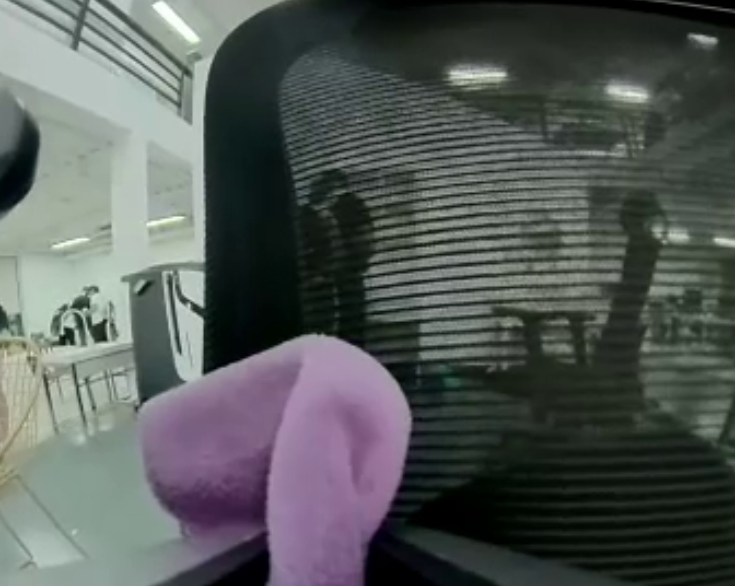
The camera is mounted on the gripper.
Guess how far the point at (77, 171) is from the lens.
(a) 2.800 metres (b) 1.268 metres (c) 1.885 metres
a
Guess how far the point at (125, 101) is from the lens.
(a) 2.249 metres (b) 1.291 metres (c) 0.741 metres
a
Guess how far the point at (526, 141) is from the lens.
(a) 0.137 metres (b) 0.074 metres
a
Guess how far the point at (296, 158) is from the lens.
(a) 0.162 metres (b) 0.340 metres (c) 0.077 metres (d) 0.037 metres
a
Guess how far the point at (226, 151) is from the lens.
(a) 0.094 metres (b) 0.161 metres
b
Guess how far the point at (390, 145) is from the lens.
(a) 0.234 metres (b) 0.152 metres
b
